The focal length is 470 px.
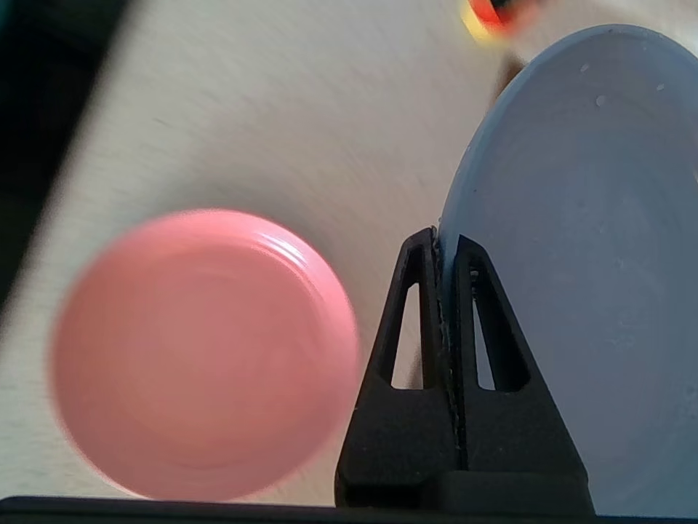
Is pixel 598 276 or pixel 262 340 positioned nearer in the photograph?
pixel 598 276

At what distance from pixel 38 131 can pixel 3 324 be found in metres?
0.134

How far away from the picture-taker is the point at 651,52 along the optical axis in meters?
0.166

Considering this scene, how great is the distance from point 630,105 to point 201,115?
0.301 m

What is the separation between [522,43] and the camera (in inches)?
17.93

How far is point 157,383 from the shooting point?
341 mm

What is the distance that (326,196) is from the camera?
389mm

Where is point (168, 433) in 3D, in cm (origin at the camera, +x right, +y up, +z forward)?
(-12.4, -11.8, 33.7)

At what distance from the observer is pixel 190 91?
14.69 inches

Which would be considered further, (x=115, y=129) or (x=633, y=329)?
(x=115, y=129)

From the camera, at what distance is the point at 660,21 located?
460 millimetres

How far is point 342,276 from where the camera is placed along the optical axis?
383mm

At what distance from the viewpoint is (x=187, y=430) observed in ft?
1.117

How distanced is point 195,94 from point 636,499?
14.69 inches

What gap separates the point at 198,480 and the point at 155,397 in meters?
0.065

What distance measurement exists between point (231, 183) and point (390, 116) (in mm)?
145

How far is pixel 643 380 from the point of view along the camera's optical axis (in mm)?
185

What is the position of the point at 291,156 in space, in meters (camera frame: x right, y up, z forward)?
(-0.045, 0.084, 0.386)

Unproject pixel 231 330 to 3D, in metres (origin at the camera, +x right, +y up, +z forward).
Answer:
(-0.086, -0.050, 0.359)

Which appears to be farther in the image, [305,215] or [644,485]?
[305,215]

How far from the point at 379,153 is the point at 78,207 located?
9.00 inches
